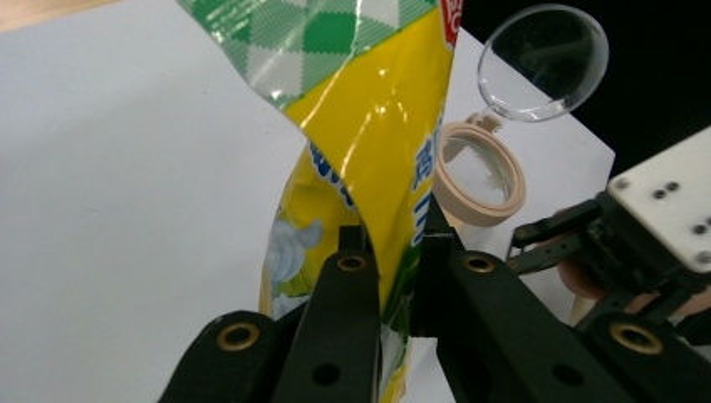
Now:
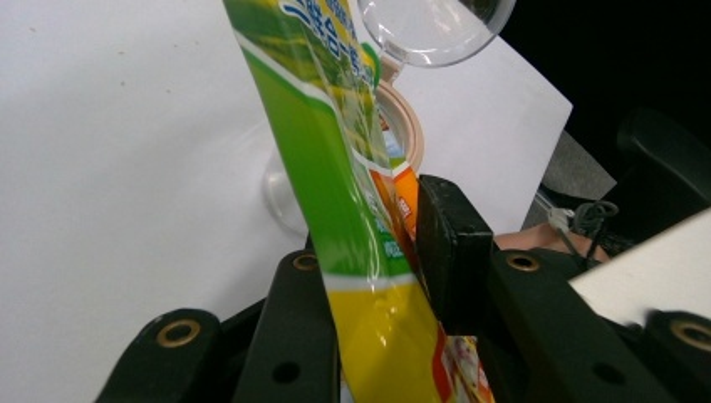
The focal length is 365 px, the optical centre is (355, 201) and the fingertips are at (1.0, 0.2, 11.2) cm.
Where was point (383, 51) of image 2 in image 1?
[490, 109]
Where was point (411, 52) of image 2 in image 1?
[516, 112]
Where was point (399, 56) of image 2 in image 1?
[504, 113]
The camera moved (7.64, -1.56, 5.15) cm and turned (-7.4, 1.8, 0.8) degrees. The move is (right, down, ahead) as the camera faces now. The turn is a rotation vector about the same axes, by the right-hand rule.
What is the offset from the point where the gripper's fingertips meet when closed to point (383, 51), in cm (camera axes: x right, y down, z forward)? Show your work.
In image 1: (490, 109)
Lens distortion: small
With the camera's turn undone = (490, 109) rotated by (7.4, -1.8, -0.8) degrees = (481, 56)
Shift in x = 481 - 383 = 98 px
Pixels from centre = 481 - 355 = 126 px
Depth = (focal length * move right - pixels from centre * move ahead) / shift = (365 * 7.64 - 126 * 5.15) / 98 = (2788.6 - 648.9) / 98 = 2139.7 / 98 = 21.8 cm
Right of the camera = (x - centre x) * depth / focal length = (383 - 355) * 21.8 / 365 = 1.7 cm
Down from the camera = (y - centre y) * depth / focal length = (51 - 201) * 21.8 / 365 = -9.0 cm
Offset = (right, down, depth) - fingertips = (1.7, -9.0, 21.8) - (1.0, 0.2, 11.2) = (0.7, -9.2, 10.6) cm
Would closing now pinch that exact spot? no
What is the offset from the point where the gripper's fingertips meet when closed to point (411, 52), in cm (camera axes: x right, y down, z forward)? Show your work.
In image 1: (516, 112)
Lens distortion: small
With the camera's turn undone = (516, 112) rotated by (7.4, -1.8, -0.8) degrees = (507, 59)
Shift in x = 507 - 411 = 96 px
Pixels from centre = 507 - 355 = 152 px
Depth = (focal length * move right - pixels from centre * move ahead) / shift = (365 * 7.64 - 152 * 5.15) / 96 = (2788.6 - 782.8) / 96 = 2005.8 / 96 = 20.9 cm
Right of the camera = (x - centre x) * depth / focal length = (411 - 355) * 20.9 / 365 = 3.2 cm
Down from the camera = (y - centre y) * depth / focal length = (52 - 201) * 20.9 / 365 = -8.5 cm
Offset = (right, down, depth) - fingertips = (3.2, -8.5, 20.9) - (1.0, 0.2, 11.2) = (2.2, -8.7, 9.7) cm
Would closing now pinch that exact spot? no
